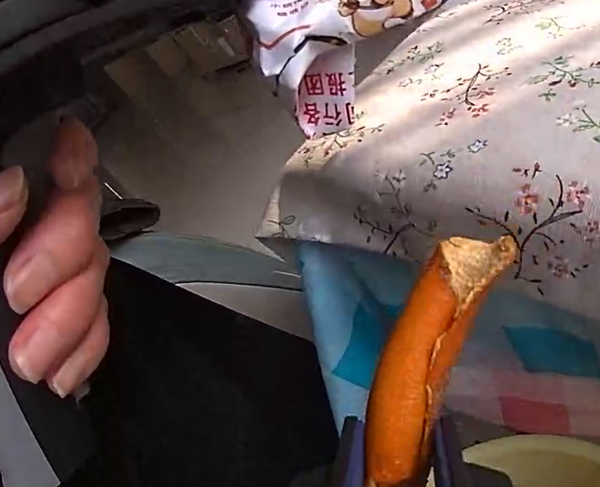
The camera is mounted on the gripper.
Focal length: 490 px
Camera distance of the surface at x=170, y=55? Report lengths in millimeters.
approx. 3457 mm
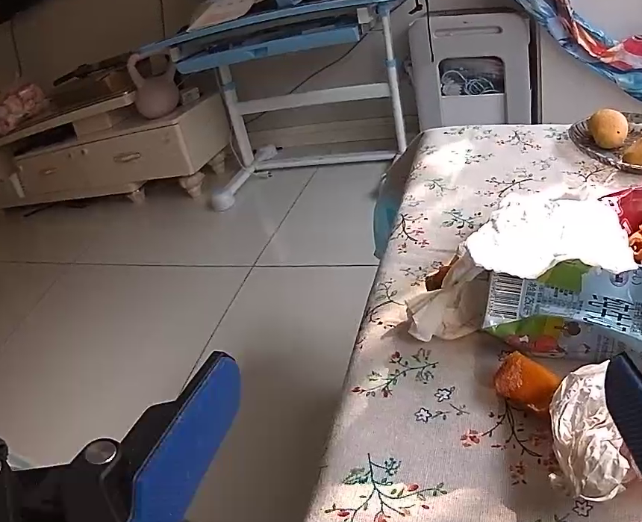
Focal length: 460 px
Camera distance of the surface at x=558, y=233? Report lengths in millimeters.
approx. 237 mm
